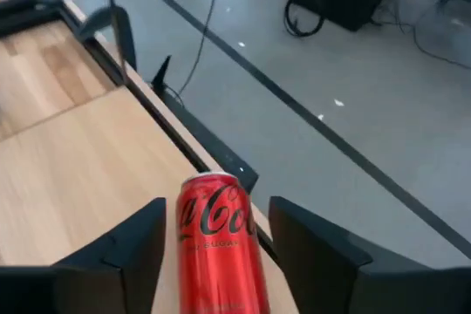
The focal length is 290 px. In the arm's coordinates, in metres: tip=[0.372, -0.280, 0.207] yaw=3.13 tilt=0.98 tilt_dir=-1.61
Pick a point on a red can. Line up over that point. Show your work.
Red can: at (229, 275)
Spot straight below the gripper: (221, 206)
Error right in the picture ≈ 0.002 m
Error up in the picture ≈ -0.025 m
Picture right, in the arm's axes = (cos(yaw), sin(yaw)) = (cos(3.13), sin(3.13)) = (-1.000, 0.012)
Picture up, in the arm's axes = (-sin(yaw), cos(yaw)) = (-0.012, -1.000)
Move = error right * picture right + error up * picture up = 0.002 * (-1.000, 0.012) + (-0.025) * (-0.012, -1.000) = (-0.002, 0.025) m
Goal = tip + move = (0.372, -0.280) + (-0.002, 0.025) = (0.370, -0.255) m
Length of the move = sqrt((-0.002)^2 + 0.025^2) = 0.025 m
Lined up already (within 0.02 m)? 0.025 >= 0.02, so no
